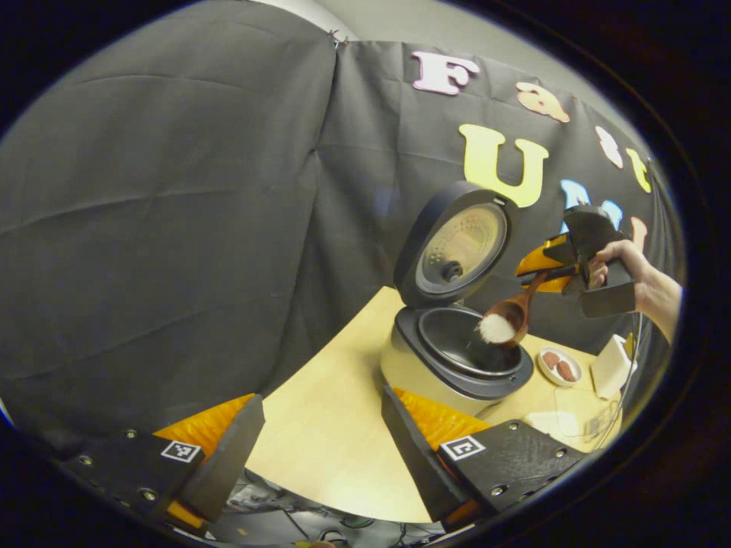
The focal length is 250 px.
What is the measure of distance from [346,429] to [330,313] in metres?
0.778

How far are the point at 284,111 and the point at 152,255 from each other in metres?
0.681

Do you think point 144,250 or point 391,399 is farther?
point 144,250

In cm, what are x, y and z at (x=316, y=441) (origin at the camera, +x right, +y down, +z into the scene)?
(-6.3, 30.1, 29.3)

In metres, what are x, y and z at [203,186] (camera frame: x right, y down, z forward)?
(-0.421, -0.279, 0.509)

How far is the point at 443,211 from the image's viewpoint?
1.084ft

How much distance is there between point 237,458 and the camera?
0.069m

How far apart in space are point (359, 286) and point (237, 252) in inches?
20.62

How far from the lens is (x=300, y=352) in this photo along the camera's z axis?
3.686ft

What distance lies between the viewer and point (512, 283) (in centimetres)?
82.1

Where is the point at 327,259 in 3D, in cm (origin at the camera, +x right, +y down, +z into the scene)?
(-15.6, -7.1, 100.6)

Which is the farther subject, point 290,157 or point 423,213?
point 290,157

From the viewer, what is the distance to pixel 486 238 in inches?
17.94

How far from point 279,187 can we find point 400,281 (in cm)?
59.1

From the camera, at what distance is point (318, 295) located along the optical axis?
1079mm

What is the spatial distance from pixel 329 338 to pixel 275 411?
0.797 m

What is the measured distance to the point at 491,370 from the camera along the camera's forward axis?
0.425 m

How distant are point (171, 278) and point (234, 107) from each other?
599 millimetres

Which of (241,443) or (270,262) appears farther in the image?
(270,262)

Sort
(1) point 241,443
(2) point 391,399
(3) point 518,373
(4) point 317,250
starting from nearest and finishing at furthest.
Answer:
(1) point 241,443
(2) point 391,399
(3) point 518,373
(4) point 317,250

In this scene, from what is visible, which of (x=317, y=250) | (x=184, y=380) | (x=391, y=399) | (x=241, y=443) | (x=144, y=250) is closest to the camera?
(x=241, y=443)

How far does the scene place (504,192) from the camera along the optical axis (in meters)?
0.755

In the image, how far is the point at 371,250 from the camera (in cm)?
97.0
